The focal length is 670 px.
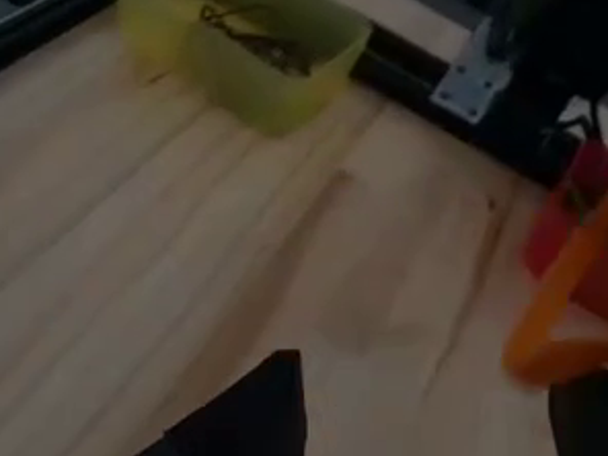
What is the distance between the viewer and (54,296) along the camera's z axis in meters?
0.413

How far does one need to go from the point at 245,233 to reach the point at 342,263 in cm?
7.2

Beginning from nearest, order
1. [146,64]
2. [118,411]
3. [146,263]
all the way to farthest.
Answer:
[118,411]
[146,263]
[146,64]

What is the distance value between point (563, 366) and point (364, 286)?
377mm

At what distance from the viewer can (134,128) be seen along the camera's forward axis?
0.519 meters

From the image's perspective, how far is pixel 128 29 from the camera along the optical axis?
0.568 m

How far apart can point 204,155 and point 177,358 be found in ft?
0.573

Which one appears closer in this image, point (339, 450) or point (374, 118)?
point (339, 450)

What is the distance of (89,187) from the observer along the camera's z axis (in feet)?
1.550

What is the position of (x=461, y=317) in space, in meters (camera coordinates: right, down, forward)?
(0.116, 0.066, 0.478)

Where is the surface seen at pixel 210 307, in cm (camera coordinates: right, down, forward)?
(-5.9, 5.1, 43.4)

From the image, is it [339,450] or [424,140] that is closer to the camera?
[339,450]

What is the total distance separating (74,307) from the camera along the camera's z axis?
1.349 feet

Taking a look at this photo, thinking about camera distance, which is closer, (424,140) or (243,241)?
(243,241)

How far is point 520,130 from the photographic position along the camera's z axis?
0.600 m

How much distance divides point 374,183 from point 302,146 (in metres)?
0.066

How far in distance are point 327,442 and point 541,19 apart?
0.365 m

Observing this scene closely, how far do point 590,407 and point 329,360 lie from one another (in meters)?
0.350

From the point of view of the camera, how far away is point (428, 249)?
1.689 feet

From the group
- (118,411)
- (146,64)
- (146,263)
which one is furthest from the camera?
(146,64)

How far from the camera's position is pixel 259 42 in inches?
23.94

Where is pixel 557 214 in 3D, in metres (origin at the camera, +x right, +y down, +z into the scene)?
(0.195, -0.011, 0.496)

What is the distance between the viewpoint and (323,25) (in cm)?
59.5
